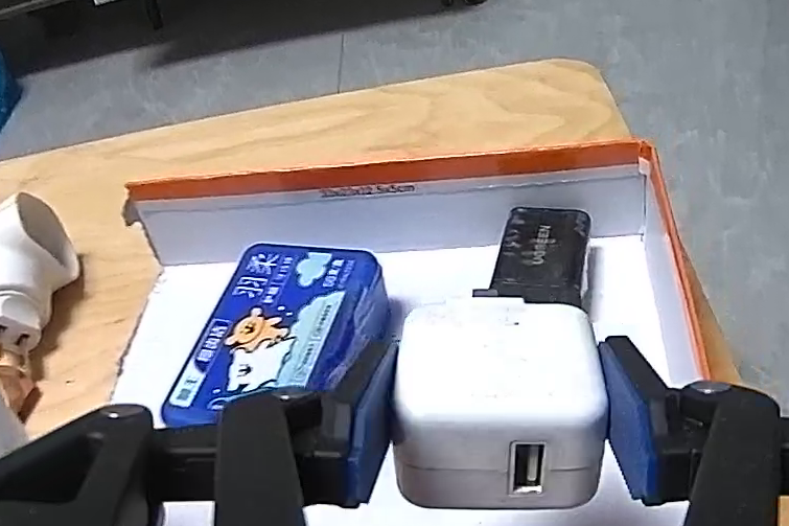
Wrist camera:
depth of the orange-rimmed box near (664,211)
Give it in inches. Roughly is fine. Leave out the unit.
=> 11
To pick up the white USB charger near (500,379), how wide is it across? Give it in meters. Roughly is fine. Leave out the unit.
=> 0.03
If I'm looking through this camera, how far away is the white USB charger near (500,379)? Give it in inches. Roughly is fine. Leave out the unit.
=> 5
